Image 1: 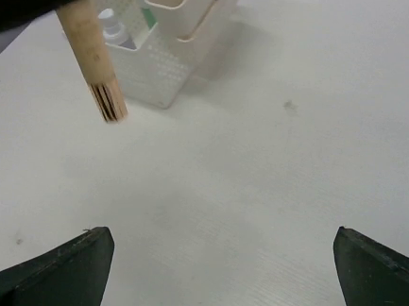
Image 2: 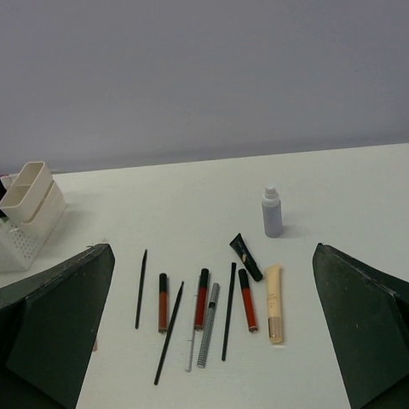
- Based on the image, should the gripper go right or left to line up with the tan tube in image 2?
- Right
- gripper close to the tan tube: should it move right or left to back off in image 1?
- Right
